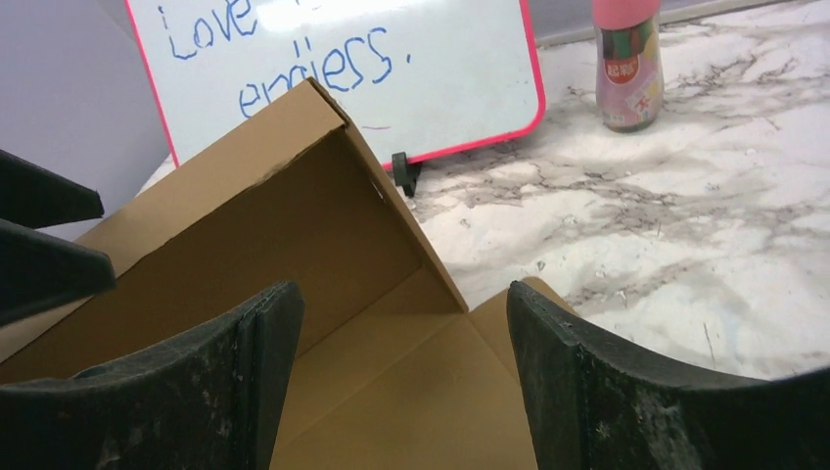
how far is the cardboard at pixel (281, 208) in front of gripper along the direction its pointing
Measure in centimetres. 9.5
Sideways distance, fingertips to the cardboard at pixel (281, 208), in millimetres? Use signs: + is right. -76
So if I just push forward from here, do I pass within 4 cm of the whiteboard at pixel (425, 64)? No.
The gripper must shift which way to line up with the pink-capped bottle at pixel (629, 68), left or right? right
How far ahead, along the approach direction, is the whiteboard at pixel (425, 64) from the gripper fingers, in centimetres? 27.6
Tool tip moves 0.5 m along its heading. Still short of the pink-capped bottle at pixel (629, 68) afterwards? No.
